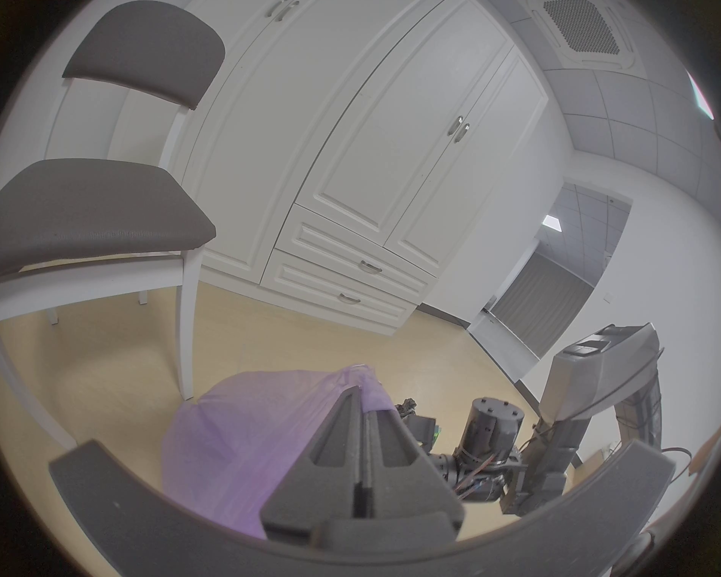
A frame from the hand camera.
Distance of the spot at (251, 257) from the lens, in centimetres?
69.3 cm.
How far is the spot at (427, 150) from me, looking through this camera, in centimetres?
64.9 cm.
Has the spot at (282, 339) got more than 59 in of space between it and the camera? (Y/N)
N.
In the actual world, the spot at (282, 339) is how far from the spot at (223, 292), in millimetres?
330 mm.
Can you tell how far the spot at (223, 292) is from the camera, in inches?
28.4 in.
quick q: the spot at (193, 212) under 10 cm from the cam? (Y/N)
N.
